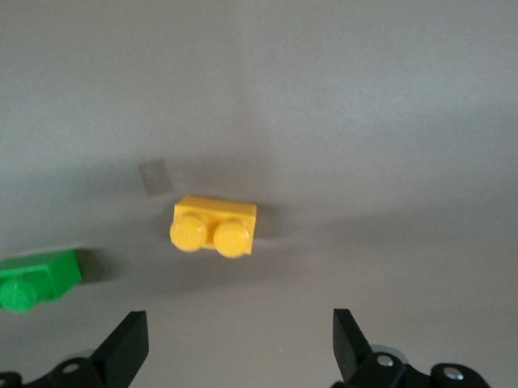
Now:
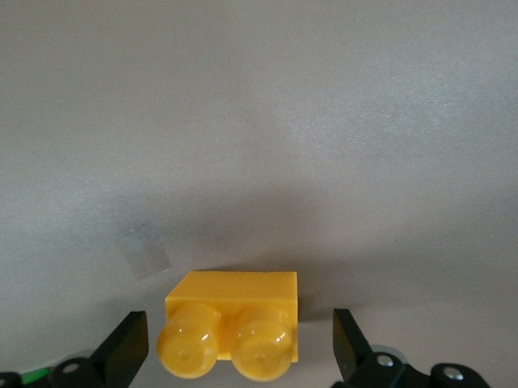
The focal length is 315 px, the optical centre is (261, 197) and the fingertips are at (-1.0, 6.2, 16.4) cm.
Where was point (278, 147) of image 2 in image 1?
[257, 122]
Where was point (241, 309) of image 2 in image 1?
[221, 218]
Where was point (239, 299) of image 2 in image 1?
[220, 213]
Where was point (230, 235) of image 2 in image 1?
[216, 176]
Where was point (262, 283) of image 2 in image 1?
[234, 207]
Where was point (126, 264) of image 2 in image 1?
[142, 185]
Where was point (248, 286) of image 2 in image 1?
[226, 207]
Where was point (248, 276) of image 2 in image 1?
[225, 203]
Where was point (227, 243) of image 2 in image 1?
[214, 181]
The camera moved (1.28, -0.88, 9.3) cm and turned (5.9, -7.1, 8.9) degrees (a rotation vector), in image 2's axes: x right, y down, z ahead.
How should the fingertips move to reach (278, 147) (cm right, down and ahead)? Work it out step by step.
Match in image 1: (257, 122)
Lens distortion: small
With the camera's turn undone = (257, 122) rotated by (-5.9, 7.1, -8.9) degrees = (287, 154)
Disparity in x = 287 − 278 = 9 px, too small to triangulate
Depth ≈ 17.0 cm
Right of the camera = (x − centre x) × depth ÷ focal length = (278 − 261) × 17.0 ÷ 315 = 0.9 cm
Down from the camera = (y − centre y) × depth ÷ focal length = (147 − 197) × 17.0 ÷ 315 = -2.7 cm
Offset = (right, down, depth) − fingertips = (0.9, -2.7, 17.0) − (-1.0, 6.2, 16.4) = (1.9, -8.9, 0.6) cm
Between the fingers? no
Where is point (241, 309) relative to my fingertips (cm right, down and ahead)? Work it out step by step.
Match in image 1: (221, 218)
Lens distortion: small
With the camera's turn undone = (221, 218) rotated by (-5.9, 7.1, -8.9) degrees = (266, 254)
Disparity in y = 254 − 309 = -55 px
Pixels from centre = 254 − 197 = 57 px
Depth = (focal length × move down − pixels from centre × move ahead) ÷ disparity = (315 × (-0.88) − 57 × 9.3) ÷ (-55) = (-277.2 − 530.1) ÷ (-55) = -807.3 ÷ (-55) = 14.7 cm
Right of the camera = (x − centre x) × depth ÷ focal length = (241 − 261) × 14.7 ÷ 315 = -0.9 cm
Down from the camera = (y − centre y) × depth ÷ focal length = (309 − 197) × 14.7 ÷ 315 = 5.2 cm
Offset = (right, down, depth) − fingertips = (-0.9, 5.2, 14.7) − (-1.0, 6.2, 16.4) = (0.1, -1.0, -1.7) cm
Between the fingers? maybe
